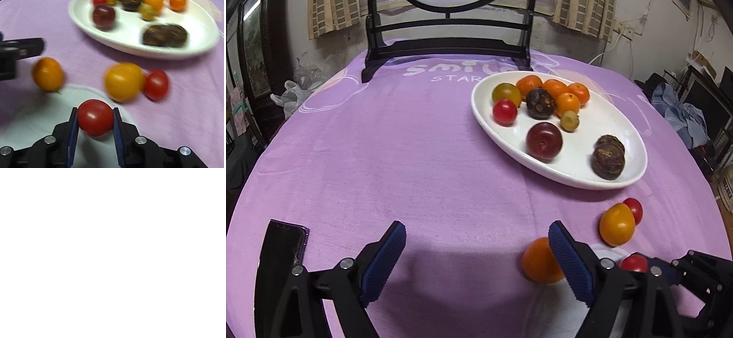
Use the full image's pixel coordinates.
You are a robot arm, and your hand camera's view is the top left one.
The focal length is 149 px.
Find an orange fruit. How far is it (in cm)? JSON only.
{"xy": [47, 74], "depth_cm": 14.8}
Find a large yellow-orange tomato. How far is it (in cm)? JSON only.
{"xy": [124, 82], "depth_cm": 13.2}
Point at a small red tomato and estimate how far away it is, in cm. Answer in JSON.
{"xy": [157, 85], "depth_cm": 13.6}
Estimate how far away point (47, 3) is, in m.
0.32
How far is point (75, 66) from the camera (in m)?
0.18
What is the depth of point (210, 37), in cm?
16.9
